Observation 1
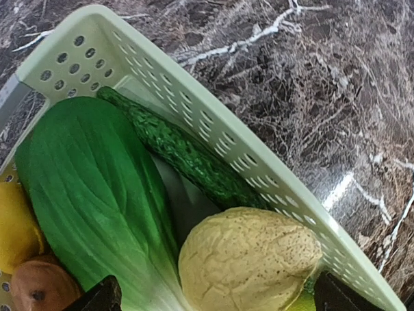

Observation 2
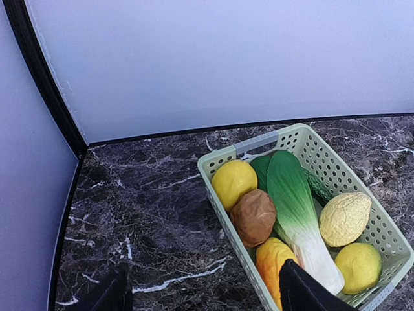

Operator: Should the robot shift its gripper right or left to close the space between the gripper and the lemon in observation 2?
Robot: right
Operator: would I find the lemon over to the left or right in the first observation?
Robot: left
